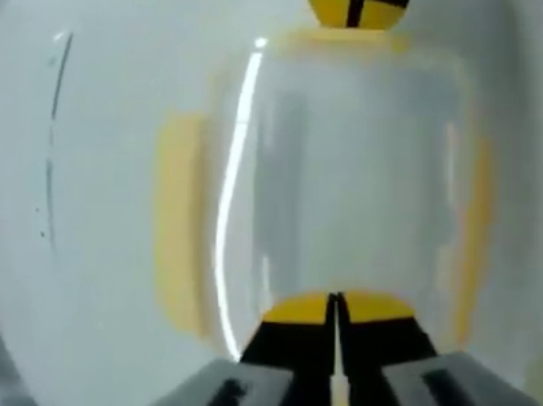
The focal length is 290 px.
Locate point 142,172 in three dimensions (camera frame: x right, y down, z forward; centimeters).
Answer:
(-11.4, -2.2, 23.2)

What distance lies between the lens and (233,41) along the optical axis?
0.659 ft

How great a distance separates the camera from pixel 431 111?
16.8 centimetres

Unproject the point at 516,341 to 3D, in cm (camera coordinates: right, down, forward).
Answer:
(20.3, 13.9, 16.2)

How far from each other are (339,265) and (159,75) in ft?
0.70

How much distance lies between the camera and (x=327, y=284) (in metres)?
0.20

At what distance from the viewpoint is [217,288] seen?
8.76 inches

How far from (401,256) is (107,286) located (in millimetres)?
282

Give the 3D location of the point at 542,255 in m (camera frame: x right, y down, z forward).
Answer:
(0.212, 0.055, 0.152)

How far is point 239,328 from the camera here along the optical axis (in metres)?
0.22

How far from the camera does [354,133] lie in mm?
184

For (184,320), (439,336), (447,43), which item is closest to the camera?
(447,43)

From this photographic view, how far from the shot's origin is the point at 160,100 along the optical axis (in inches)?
8.74

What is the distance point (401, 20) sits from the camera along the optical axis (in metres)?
0.17

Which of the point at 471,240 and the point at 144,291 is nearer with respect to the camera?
the point at 471,240

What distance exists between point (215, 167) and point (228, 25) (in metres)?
0.12

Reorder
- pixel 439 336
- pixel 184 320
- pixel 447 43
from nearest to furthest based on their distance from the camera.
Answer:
pixel 447 43 < pixel 439 336 < pixel 184 320

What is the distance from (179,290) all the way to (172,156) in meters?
0.11

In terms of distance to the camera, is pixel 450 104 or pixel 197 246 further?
pixel 197 246

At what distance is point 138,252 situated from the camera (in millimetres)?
241

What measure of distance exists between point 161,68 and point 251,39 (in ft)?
0.28

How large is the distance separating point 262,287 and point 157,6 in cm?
27.5

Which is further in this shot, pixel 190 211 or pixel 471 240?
pixel 190 211
